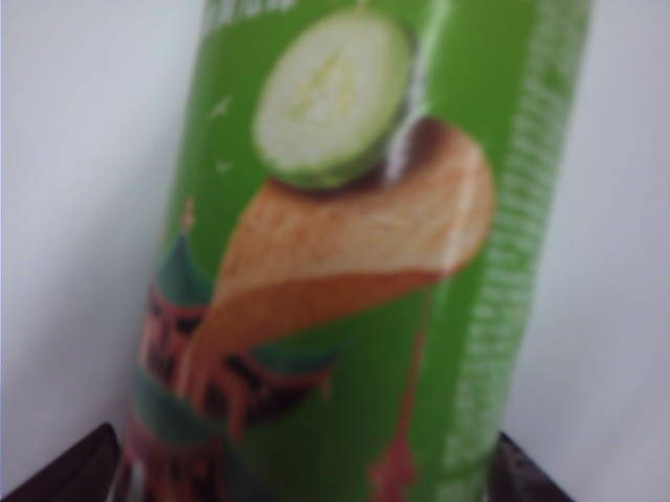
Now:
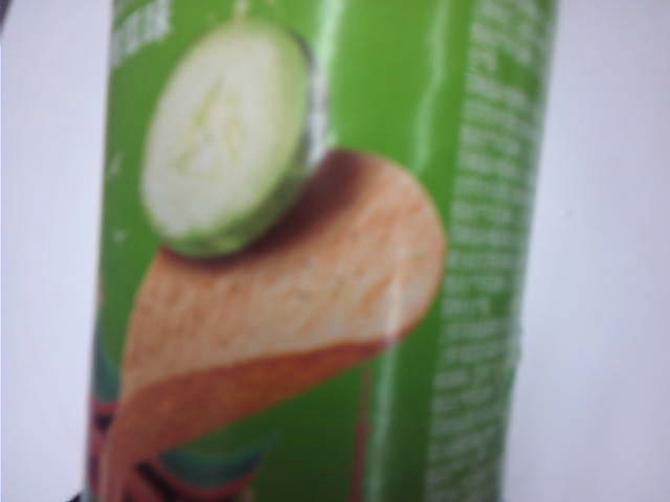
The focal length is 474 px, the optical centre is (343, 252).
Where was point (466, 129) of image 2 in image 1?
moved
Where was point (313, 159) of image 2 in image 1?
moved
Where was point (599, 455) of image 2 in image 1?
out of view
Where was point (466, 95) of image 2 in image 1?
moved
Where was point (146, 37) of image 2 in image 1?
moved
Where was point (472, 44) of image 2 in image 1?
moved
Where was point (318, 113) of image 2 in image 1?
moved
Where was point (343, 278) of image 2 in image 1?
moved
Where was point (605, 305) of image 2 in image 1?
out of view
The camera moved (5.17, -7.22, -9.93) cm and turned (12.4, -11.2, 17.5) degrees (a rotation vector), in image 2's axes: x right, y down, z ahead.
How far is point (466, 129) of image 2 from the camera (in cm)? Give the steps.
Match in image 1: it moved, so can't triangulate
Depth by eye ≈ 4.6 cm
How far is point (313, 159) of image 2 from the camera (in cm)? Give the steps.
Match in image 1: it moved, so can't triangulate
Depth by eye ≈ 4.4 cm
